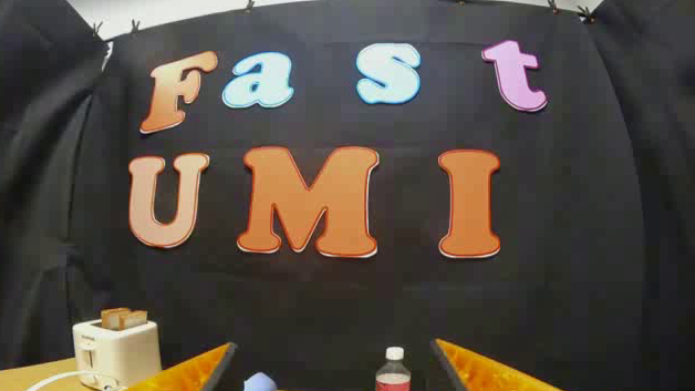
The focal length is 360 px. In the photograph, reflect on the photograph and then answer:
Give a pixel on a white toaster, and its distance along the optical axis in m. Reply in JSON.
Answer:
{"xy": [116, 351], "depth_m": 0.492}

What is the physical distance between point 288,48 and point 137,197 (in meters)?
0.67

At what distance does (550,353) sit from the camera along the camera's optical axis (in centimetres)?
69.6

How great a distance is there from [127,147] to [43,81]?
42.5 centimetres

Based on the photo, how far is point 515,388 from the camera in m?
0.09

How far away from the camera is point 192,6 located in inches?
49.79

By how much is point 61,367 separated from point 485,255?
1045mm

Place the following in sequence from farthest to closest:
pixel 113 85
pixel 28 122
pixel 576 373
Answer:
pixel 113 85
pixel 28 122
pixel 576 373

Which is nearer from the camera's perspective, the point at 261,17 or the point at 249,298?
the point at 249,298

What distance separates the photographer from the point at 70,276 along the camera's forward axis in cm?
82.9

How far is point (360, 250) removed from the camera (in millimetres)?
802

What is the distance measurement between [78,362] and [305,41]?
3.653 ft

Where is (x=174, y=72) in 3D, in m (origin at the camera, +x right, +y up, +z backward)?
(-0.552, 0.456, -1.010)

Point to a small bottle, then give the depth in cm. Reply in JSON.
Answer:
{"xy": [392, 390], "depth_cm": 47.4}

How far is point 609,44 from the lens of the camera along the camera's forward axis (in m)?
0.94

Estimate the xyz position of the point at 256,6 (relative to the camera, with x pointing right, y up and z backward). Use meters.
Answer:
(-0.336, 0.820, -1.162)

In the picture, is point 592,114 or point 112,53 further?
point 112,53

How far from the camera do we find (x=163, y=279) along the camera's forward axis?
821mm

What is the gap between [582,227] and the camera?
2.533 feet
